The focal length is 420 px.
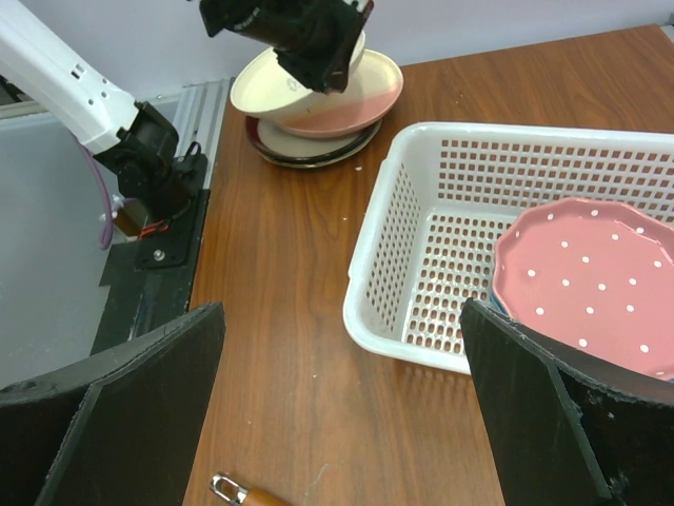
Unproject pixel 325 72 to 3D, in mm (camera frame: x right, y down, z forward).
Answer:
(-19, -182, 401)

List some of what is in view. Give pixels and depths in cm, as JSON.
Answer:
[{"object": "bin", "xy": [421, 264], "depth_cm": 47.0}]

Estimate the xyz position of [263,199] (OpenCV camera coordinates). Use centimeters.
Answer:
(-11.2, -8.2, 57.2)

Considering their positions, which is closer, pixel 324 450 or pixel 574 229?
pixel 324 450

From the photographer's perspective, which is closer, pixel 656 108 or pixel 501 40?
pixel 656 108

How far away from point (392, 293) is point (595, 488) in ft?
1.13

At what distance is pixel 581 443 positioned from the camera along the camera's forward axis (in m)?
0.07

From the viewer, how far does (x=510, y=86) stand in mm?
615

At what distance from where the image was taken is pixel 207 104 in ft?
2.32

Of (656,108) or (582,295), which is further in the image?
(656,108)

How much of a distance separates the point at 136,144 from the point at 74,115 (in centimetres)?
6.3

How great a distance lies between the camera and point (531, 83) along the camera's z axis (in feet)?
2.00

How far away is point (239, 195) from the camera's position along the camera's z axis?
1.917 ft

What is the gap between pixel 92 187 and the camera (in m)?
0.64

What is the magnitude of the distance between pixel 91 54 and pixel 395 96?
0.53m

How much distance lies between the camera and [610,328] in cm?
36.9

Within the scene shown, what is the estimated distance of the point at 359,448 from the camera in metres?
0.38

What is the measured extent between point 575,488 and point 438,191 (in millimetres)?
439
